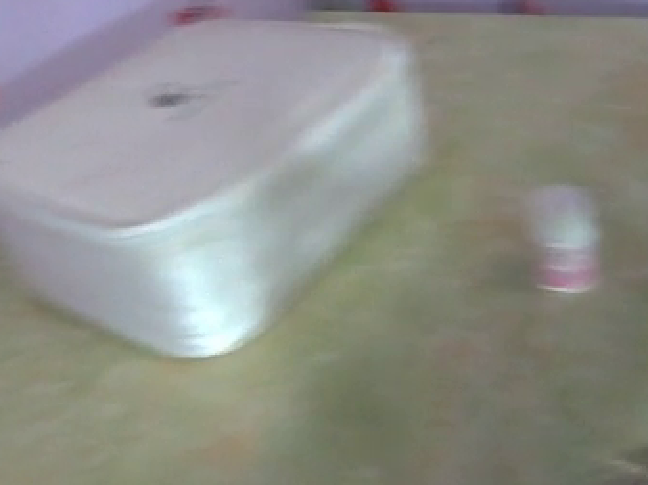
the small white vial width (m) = 0.031
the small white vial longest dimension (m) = 0.057
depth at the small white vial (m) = 0.370
